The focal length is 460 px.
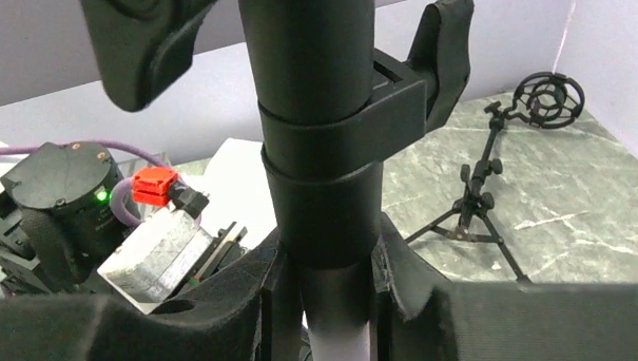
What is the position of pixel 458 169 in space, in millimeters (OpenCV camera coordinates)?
(208, -16, 667)

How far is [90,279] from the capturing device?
32.7cm

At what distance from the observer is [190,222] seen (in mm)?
247

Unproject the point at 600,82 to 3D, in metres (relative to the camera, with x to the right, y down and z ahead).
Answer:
(0.449, -0.155, 0.686)

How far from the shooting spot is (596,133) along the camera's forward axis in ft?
2.212

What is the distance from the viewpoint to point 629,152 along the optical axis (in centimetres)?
63.6

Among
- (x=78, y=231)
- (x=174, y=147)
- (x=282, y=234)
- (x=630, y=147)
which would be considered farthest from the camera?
(x=174, y=147)

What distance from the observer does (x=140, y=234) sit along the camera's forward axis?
241 millimetres

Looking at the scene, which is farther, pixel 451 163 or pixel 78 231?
pixel 451 163

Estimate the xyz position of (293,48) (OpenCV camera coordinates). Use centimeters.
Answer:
(-0.4, -2.3, 7.9)

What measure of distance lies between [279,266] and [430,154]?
62.9 centimetres

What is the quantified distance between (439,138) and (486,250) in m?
0.224

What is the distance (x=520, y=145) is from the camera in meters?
0.683

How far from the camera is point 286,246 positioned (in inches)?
4.37

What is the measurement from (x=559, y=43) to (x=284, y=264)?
0.830 metres

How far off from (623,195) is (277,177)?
643 millimetres

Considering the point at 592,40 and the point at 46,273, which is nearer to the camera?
the point at 46,273

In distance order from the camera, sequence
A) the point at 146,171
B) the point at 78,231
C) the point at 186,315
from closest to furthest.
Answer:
1. the point at 186,315
2. the point at 146,171
3. the point at 78,231

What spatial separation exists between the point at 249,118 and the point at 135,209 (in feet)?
1.531

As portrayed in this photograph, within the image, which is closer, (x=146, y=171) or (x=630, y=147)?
(x=146, y=171)

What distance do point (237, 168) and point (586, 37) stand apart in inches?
23.80

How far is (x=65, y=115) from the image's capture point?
2.348ft

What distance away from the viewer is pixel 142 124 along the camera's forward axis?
29.27 inches
